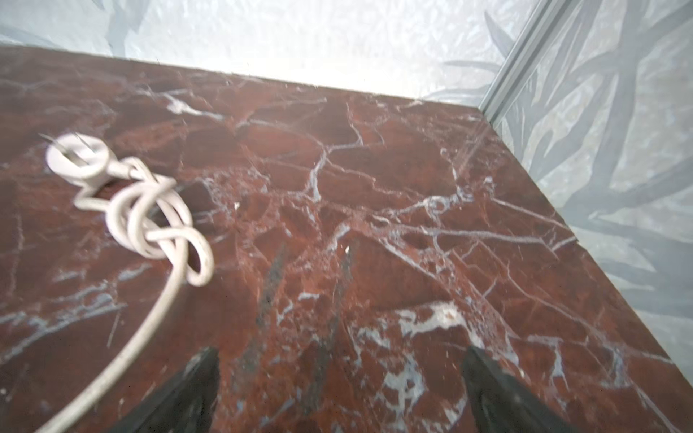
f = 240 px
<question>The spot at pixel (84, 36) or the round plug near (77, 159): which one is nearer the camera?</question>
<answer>The round plug near (77, 159).</answer>
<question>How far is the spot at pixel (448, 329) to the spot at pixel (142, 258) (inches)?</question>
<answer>8.7 inches.</answer>
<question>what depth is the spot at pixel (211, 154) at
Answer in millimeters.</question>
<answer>247 millimeters.</answer>
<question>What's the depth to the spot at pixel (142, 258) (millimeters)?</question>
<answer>172 millimeters.</answer>
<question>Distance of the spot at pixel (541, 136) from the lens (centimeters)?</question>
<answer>35.5 centimeters.</answer>
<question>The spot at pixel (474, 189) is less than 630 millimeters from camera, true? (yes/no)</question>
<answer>Yes.</answer>
